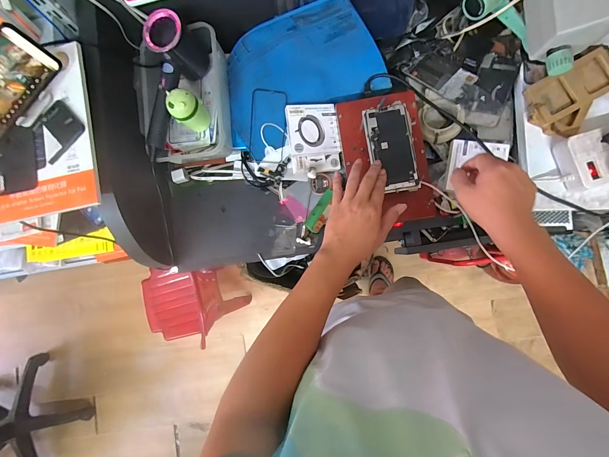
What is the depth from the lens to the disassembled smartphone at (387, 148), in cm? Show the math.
Edge pixels: (384, 107), (397, 192)
True size parallel to the image plane ≈ 15.5 cm
Apparent size = sqrt((397 - 384)^2 + (192 - 107)^2) = 86 px
Focal length ≈ 290 px
Distance = focal length * true size / apparent size = 290 * 15.5 / 86 = 52.3 cm
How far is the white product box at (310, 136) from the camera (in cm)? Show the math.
Edge pixels: (312, 104), (312, 178)
True size parallel to the image plane ≈ 15.7 cm
Apparent size = 178 - 104 = 74 px
Distance = focal length * true size / apparent size = 290 * 15.7 / 74 = 61.5 cm
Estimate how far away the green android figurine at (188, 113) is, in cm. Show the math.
Edge pixels: (166, 92), (209, 126)
True size parallel to the image plane ≈ 10.4 cm
Apparent size = sqrt((209 - 166)^2 + (126 - 92)^2) = 55 px
Distance = focal length * true size / apparent size = 290 * 10.4 / 55 = 54.8 cm
